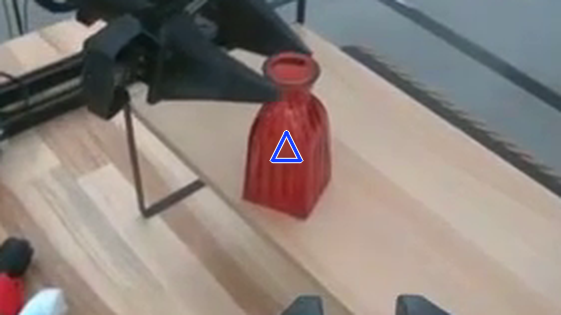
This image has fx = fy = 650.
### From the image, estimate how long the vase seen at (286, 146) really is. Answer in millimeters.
114 mm

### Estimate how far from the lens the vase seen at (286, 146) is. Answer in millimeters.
436 mm

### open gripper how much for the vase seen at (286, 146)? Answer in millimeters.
55 mm

